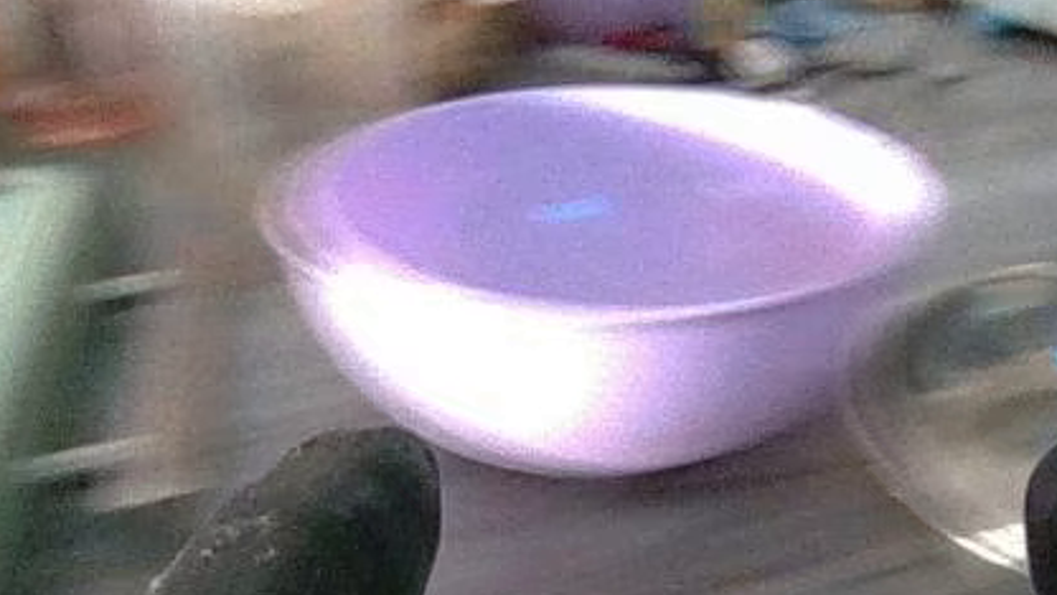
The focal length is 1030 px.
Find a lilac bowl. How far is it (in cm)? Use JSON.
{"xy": [575, 280], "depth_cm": 28.8}
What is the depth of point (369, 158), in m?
0.265
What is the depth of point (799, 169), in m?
0.276
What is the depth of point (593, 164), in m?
0.296
